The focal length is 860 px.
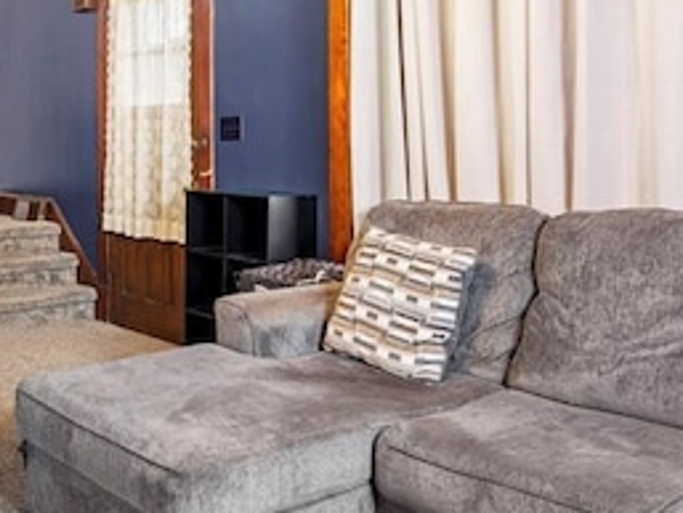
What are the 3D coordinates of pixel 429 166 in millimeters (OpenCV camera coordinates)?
(316, -355, 3452)

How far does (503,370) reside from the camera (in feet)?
8.98

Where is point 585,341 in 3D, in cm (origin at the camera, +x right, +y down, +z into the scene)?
(63, 22, 257)

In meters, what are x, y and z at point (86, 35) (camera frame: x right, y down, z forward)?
(-1.65, -1.43, 5.33)

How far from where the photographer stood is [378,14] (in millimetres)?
3596

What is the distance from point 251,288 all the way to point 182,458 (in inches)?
70.6

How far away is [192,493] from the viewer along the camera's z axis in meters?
1.89

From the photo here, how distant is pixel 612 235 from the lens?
264 centimetres

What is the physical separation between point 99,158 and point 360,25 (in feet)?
7.72

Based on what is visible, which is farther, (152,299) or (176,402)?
(152,299)

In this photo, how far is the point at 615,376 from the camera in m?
2.49

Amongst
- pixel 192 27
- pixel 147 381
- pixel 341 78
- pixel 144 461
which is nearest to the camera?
pixel 144 461

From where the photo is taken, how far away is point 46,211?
571 cm

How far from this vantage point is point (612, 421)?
2393mm

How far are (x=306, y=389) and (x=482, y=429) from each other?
0.46 metres

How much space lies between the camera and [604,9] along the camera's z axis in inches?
118

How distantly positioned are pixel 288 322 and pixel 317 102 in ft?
4.98

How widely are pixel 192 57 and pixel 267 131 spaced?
72cm

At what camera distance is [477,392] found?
260cm

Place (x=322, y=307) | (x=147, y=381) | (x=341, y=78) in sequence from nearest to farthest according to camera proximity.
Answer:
1. (x=147, y=381)
2. (x=322, y=307)
3. (x=341, y=78)

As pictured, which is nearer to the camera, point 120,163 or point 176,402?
point 176,402

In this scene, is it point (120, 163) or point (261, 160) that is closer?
point (261, 160)

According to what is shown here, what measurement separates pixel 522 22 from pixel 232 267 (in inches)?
69.8
